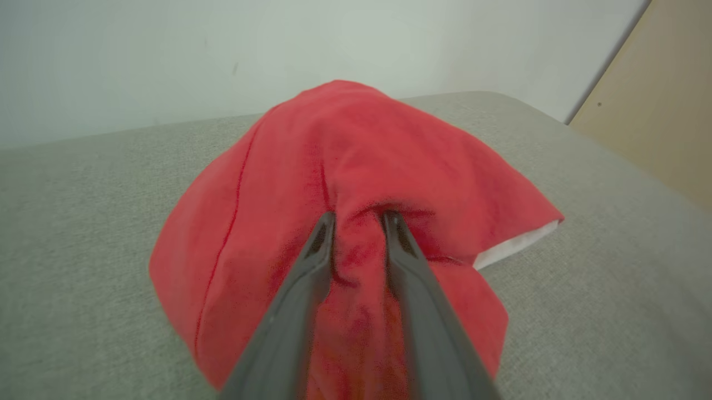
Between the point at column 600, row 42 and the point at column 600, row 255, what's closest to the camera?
the point at column 600, row 255
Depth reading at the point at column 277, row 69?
43.0 cm
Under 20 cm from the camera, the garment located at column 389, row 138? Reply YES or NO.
YES
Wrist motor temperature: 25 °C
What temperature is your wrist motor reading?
My wrist motor is reading 25 °C.
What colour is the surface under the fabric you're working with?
The surface is grey.
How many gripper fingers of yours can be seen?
Two gripper fingers can be seen.
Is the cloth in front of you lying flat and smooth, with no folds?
No, it's crumpled and folded.
